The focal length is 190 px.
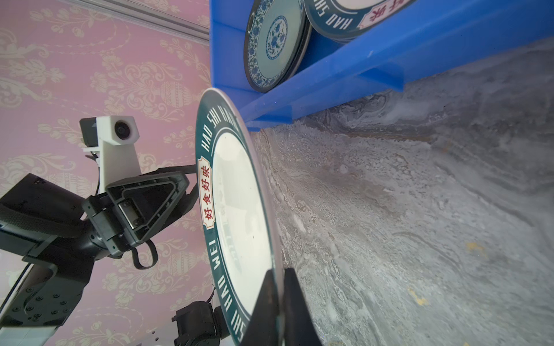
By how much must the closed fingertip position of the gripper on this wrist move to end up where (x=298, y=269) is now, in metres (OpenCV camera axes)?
(0.032, 0.096, 0.206)

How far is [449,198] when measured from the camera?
14.6cm

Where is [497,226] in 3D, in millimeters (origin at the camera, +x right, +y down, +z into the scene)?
(142, 35, 126)

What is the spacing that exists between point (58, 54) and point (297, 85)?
0.739m

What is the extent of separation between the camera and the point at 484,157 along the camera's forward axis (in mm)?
130

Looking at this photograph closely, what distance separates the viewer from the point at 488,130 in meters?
0.129

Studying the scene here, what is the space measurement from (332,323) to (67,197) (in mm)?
353

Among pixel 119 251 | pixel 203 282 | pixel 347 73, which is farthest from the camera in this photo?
pixel 203 282

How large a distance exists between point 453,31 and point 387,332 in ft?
0.764

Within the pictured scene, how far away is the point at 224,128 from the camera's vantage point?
145 mm

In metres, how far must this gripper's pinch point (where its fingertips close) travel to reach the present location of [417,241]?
0.138

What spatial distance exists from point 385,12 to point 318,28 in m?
0.071

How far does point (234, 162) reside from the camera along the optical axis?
152 mm

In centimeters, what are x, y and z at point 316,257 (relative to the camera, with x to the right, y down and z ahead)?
(5.3, 11.4, 26.7)

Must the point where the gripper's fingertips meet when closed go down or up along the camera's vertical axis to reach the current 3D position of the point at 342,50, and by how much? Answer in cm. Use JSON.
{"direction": "up", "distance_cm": 11.1}

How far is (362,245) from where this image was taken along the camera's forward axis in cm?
20.8

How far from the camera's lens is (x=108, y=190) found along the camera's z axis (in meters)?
0.197

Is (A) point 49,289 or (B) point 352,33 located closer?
(B) point 352,33

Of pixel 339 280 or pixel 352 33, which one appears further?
pixel 339 280

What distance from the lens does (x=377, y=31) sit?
90 millimetres

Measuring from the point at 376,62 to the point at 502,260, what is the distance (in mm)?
145

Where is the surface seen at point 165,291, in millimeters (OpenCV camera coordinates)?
(-395, 401, 676)

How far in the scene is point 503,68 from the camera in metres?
0.122

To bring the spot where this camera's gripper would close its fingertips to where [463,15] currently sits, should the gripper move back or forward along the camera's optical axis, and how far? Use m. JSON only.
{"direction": "back", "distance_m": 0.027}

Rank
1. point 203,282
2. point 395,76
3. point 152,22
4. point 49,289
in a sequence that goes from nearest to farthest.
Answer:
point 395,76 < point 49,289 < point 152,22 < point 203,282

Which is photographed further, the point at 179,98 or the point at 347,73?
the point at 179,98

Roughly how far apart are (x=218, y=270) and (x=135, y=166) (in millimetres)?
157
